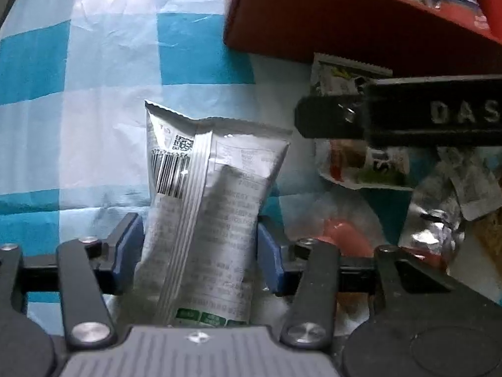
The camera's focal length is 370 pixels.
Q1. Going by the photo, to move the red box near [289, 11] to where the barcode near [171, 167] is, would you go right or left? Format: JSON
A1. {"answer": "left"}

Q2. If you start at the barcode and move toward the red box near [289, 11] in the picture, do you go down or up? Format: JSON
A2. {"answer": "up"}

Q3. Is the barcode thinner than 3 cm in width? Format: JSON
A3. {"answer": true}

